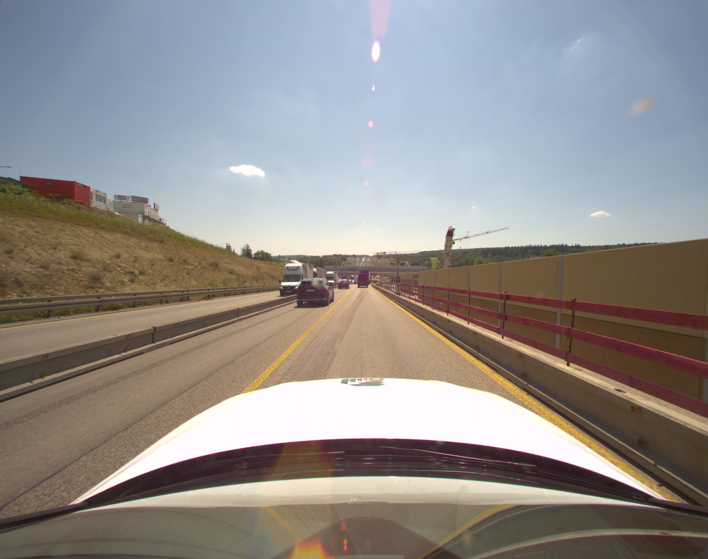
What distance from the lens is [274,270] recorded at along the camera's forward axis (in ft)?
210

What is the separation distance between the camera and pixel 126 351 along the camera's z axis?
520cm

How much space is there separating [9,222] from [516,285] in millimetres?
33130

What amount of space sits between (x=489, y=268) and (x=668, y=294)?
421 inches

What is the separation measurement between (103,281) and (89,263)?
2.57m

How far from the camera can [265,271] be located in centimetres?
5494

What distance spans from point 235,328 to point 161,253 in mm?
28919

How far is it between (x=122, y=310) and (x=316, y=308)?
33.1ft

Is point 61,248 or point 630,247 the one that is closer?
point 630,247

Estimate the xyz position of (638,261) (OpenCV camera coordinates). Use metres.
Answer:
(8.72, -0.52, 8.27)

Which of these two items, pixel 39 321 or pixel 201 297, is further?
pixel 201 297

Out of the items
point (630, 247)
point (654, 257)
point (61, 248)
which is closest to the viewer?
point (654, 257)

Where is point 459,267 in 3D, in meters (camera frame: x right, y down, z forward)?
(8.98, -0.89, 23.60)

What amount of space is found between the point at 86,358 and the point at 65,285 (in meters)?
17.2

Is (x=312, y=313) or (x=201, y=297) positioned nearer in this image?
(x=312, y=313)

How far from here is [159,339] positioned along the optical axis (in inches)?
241

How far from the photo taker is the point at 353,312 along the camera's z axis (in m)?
12.2

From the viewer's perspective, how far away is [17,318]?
32.4ft

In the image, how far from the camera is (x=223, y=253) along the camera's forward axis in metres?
47.5

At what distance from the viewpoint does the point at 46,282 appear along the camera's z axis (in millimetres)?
14997

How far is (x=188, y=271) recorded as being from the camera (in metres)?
30.0

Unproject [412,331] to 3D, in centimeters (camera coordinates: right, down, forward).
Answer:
(154, 152, 762)

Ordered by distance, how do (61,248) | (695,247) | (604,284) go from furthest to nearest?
(61,248) → (604,284) → (695,247)
